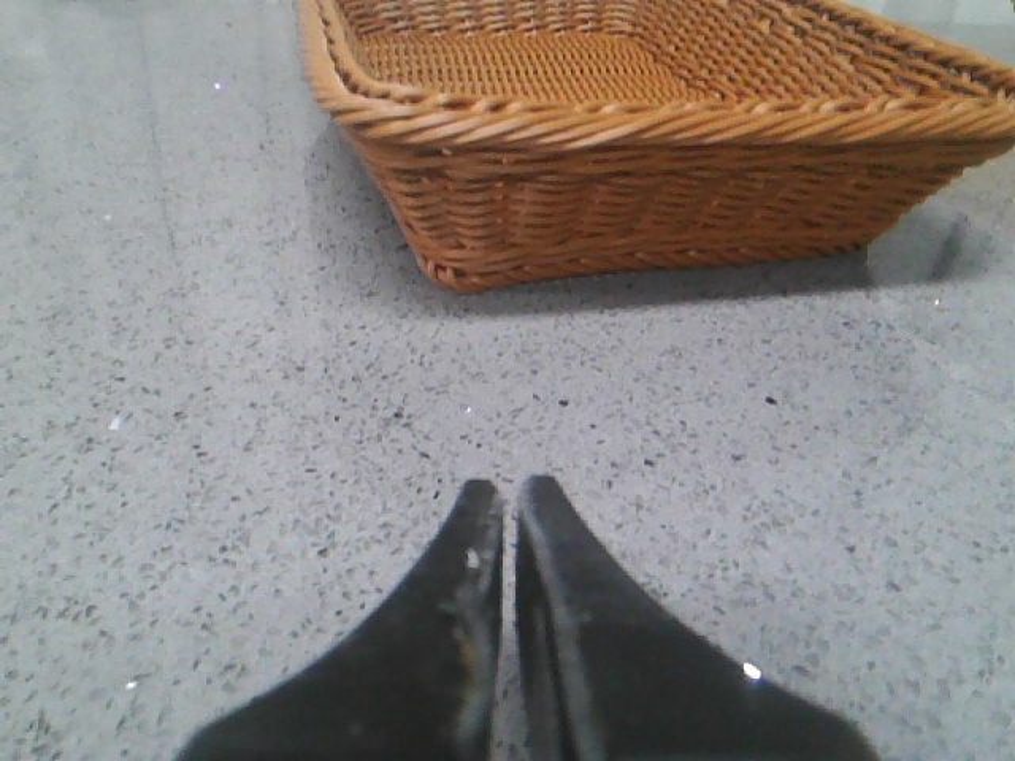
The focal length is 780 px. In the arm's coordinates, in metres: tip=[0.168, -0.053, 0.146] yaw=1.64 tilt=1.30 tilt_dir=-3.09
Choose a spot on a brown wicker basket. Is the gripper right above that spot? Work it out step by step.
Brown wicker basket: pixel (541, 138)
Where the gripper would land: (481, 714)
Gap right in the picture ~ 0.006 m
Gap up in the picture ~ 0.114 m
Picture right, in the arm's axes = (cos(yaw), sin(yaw)) = (cos(1.64), sin(1.64)) = (-0.069, 0.998)
Picture up, in the arm's axes = (-sin(yaw), cos(yaw)) = (-0.998, -0.069)
Move = gap right * picture right + gap up * picture up = 0.006 * (-0.069, 0.998) + 0.114 * (-0.998, -0.069) = (-0.114, -0.002) m
New position = tip + move = (0.168, -0.053) + (-0.114, -0.002) = (0.054, -0.055) m
Length of the move = sqrt((-0.114)**2 + (-0.002)**2) = 0.114 m
Lined up (within 0.02 m)? 0.114 >= 0.02, so no
